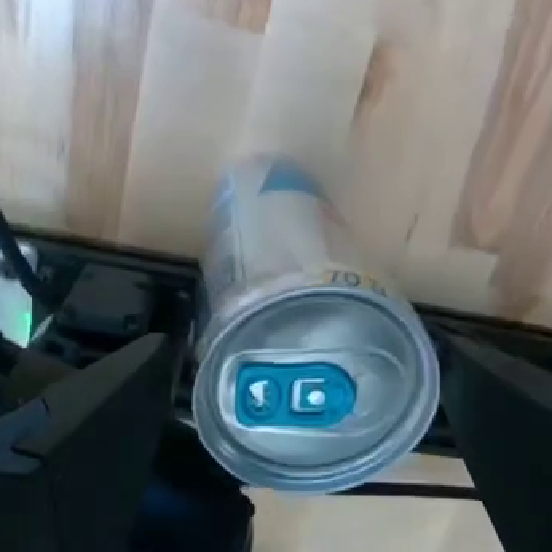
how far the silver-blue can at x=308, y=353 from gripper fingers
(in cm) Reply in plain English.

Measured from the fingertips, the silver-blue can at x=308, y=353 is 0.4cm away.

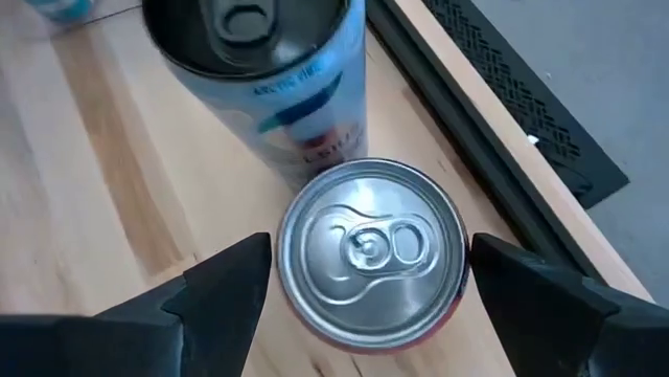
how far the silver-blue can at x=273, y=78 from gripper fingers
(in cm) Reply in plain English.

Measured from the fingertips, the silver-blue can at x=273, y=78 is 6.0cm away.

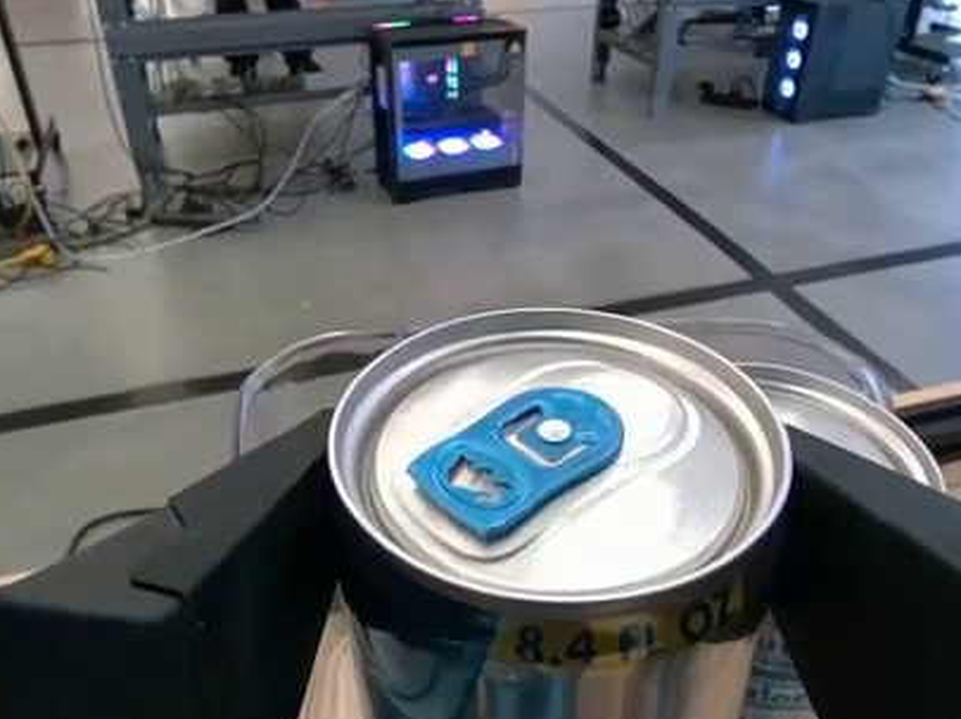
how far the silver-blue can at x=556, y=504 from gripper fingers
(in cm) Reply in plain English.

Measured from the fingertips, the silver-blue can at x=556, y=504 is 2.9cm away.

